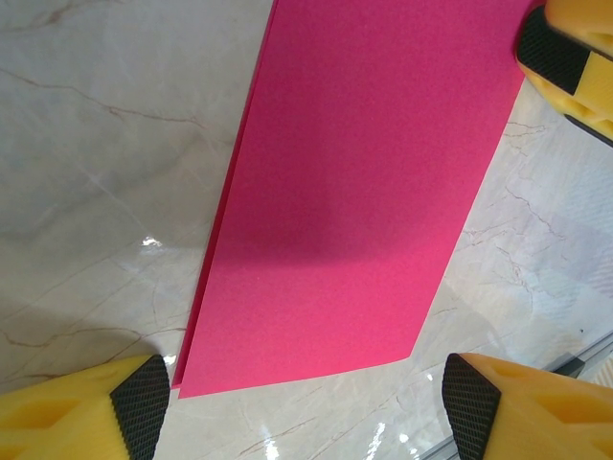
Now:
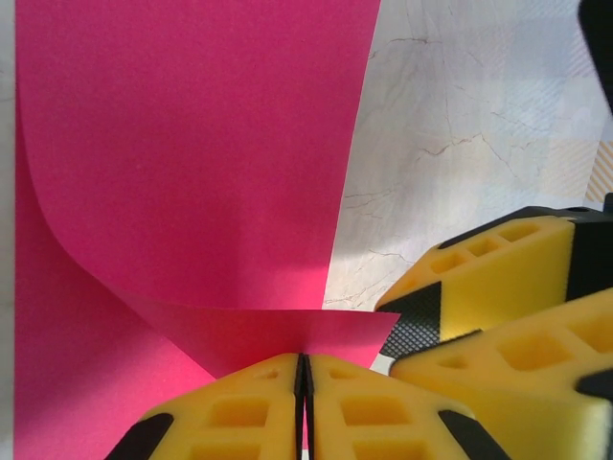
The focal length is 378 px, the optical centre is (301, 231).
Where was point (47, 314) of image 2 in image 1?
[252, 162]
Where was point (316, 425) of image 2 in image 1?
on the gripper
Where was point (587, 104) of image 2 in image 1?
out of view
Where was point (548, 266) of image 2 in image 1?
out of view
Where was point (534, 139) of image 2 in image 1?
out of view
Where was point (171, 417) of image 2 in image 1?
on the gripper
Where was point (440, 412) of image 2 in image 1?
on the gripper
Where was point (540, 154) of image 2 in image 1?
out of view
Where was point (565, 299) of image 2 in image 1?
out of view
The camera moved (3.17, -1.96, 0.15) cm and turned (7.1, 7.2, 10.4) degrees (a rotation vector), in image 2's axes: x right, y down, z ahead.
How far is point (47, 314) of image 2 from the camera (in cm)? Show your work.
In image 1: (252, 162)
Lens distortion: small
With the camera's turn undone = (252, 162) rotated by (-7.1, -7.2, -10.4) degrees = (196, 223)
Parallax in x = 196 - 47 = 149 px
Pixels from centre = 196 - 301 = -105 px
Depth = (focal length * move right - pixels from centre * move ahead) / parallax = (378 * 3.17 - (-105) * 0.15) / 149 = (1198.26 - (-15.75)) / 149 = 1214.01 / 149 = 8.1 cm
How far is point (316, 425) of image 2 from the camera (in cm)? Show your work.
In image 1: it moves with the camera, so can't triangulate
Depth ≈ 6.2 cm
